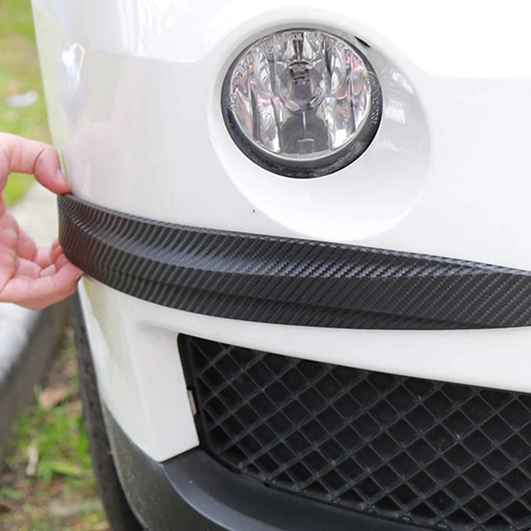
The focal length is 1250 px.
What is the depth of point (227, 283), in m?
0.757
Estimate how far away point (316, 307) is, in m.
0.750
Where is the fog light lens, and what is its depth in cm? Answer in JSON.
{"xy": [301, 102], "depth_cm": 74.2}
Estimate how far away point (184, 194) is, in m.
0.756
